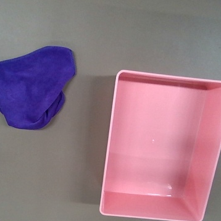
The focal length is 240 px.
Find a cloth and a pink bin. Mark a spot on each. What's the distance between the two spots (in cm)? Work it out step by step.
Cloth: at (29, 94), depth ≈ 56.9 cm
Pink bin: at (210, 157), depth ≈ 53.0 cm
Gap across the image ≈ 43.8 cm
Depth gap = 56.9 - 53.0 = 3.9 cm
Total distance = √(gap across the image² + depth gap²) = √(43.8² + 3.9²) = 44.0 cm
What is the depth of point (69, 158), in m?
0.620
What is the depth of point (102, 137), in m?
0.604
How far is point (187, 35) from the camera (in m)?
0.538
